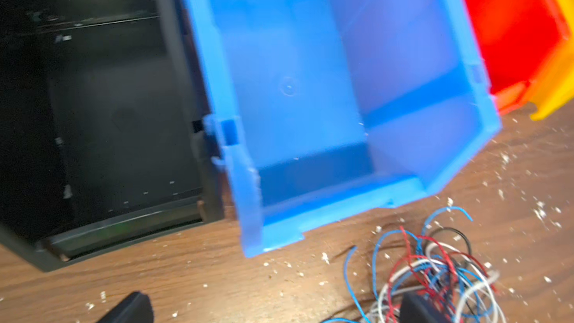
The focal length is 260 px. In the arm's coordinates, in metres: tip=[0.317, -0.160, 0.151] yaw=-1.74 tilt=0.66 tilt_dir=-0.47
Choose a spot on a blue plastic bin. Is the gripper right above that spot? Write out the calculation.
Blue plastic bin: pixel (347, 83)
Going straight down, the gripper lands at: (236, 239)
Gap right in the image ≈ 0.104 m
Gap up in the image ≈ 0.134 m
Image right, in the arm's axes = (cos(yaw), sin(yaw)) = (cos(-1.74), sin(-1.74)) = (-0.168, -0.986)
Image up, in the arm's axes = (-sin(yaw), cos(yaw)) = (0.986, -0.168)
Move = gap right × image right + gap up × image up = 0.104 × (-0.168, -0.986) + 0.134 × (0.986, -0.168) = (0.115, -0.125) m
Target = tip + move = (0.317, -0.160) + (0.115, -0.125) = (0.432, -0.285) m
Length of the move = √(0.115² + (-0.125)²) = 0.170 m
Lined up (within 0.02 m)? 0.170 ≥ 0.02, so no
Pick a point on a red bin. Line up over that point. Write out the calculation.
Red bin: pixel (521, 30)
Going straight down, the gripper lands at: (236, 239)
Gap right in the image ≈ 0.243 m
Gap up in the image ≈ 0.171 m
Image right, in the arm's axes = (cos(yaw), sin(yaw)) = (cos(-1.74), sin(-1.74)) = (-0.168, -0.986)
Image up, in the arm's axes = (-sin(yaw), cos(yaw)) = (0.986, -0.168)
Move = gap right × image right + gap up × image up = 0.243 × (-0.168, -0.986) + 0.171 × (0.986, -0.168) = (0.128, -0.268) m
Target = tip + move = (0.317, -0.160) + (0.128, -0.268) = (0.445, -0.428) m
Length of the move = √(0.128² + (-0.268)²) = 0.297 m
Already lined up (within 0.02 m)? 0.297 ≥ 0.02, so no
